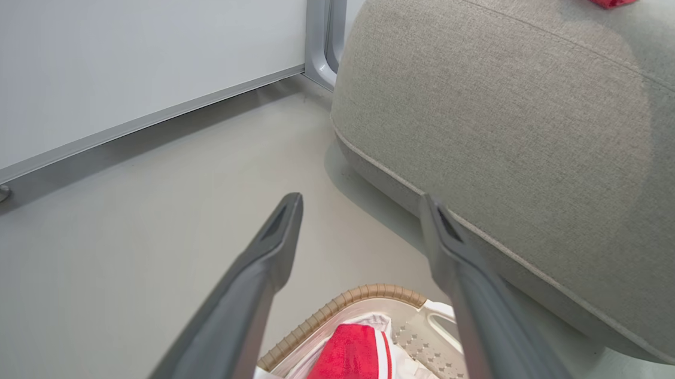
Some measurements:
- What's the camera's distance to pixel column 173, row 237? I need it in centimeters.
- about 41.8 centimeters
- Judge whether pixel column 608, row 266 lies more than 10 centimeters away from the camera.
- yes
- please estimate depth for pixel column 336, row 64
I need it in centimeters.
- about 67.5 centimeters
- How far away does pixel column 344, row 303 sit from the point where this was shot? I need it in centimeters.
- about 24.0 centimeters
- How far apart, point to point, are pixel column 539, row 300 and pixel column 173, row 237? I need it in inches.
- about 20.0 inches
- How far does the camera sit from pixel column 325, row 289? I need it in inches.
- about 15.6 inches
